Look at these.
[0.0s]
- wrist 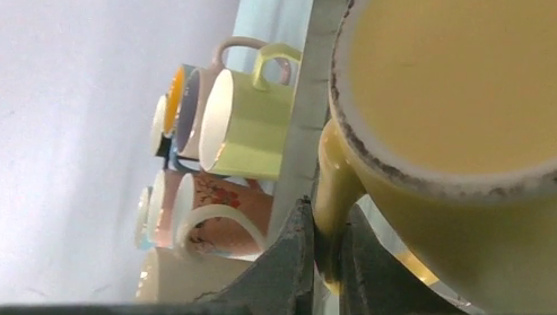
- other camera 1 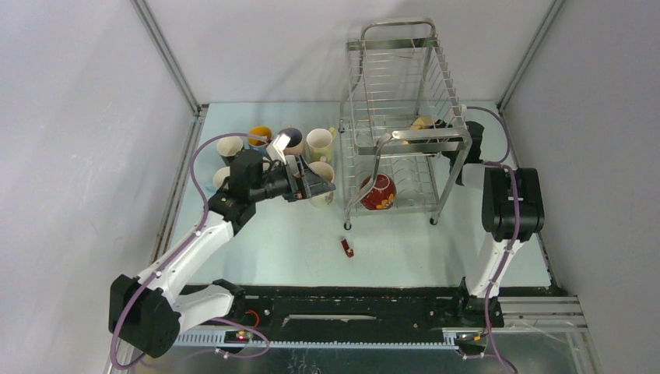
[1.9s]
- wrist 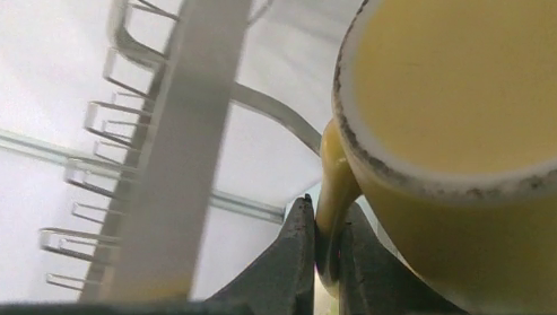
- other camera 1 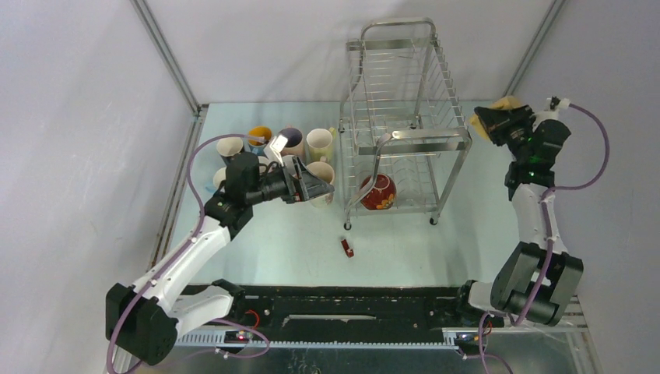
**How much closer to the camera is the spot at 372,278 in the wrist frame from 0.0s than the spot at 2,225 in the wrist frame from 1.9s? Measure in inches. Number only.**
34

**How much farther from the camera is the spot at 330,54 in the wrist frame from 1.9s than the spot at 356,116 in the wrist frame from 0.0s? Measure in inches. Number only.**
21

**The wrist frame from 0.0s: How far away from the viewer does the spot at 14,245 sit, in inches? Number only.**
33

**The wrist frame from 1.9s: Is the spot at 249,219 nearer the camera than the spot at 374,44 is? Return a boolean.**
False

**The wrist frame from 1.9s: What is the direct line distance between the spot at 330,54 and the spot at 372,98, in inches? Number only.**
22

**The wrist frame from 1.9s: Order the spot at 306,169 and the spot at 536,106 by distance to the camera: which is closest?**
spot at 536,106

